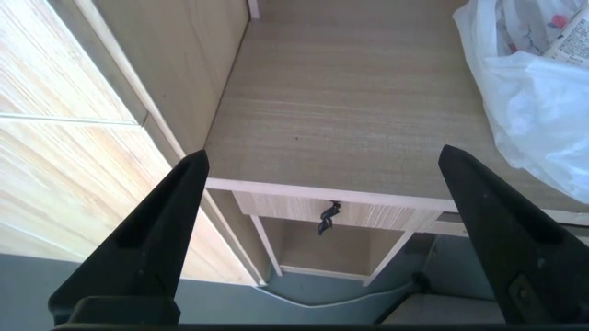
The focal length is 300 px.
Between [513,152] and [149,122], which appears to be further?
[513,152]

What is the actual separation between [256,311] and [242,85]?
0.784 m

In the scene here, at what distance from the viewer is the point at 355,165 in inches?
14.89

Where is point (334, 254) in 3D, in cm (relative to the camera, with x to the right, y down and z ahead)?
(12.0, 25.4, 92.9)

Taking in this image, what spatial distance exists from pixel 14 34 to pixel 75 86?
47 millimetres

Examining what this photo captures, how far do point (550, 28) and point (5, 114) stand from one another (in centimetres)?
74.1

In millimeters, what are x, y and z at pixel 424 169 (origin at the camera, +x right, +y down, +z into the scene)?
(161, -3, 373)

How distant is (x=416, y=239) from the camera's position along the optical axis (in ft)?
3.482

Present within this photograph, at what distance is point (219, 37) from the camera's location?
0.419m

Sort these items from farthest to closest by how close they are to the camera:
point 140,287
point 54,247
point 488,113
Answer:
1. point 54,247
2. point 488,113
3. point 140,287

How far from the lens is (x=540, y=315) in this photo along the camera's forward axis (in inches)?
3.00

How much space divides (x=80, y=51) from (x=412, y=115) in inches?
14.98

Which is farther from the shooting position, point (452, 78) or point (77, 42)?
point (452, 78)

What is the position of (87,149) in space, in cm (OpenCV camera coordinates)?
(-22.5, -2.5, 32.1)

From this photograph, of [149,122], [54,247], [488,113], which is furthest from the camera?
[54,247]

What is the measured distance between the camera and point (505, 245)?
89mm

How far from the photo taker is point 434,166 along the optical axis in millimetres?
375

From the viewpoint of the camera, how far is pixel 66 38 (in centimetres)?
20.0

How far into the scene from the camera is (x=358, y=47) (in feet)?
1.634

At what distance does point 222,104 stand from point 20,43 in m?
0.245

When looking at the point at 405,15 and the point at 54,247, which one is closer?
the point at 405,15

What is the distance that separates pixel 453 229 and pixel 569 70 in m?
0.258

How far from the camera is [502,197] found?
9.3 cm
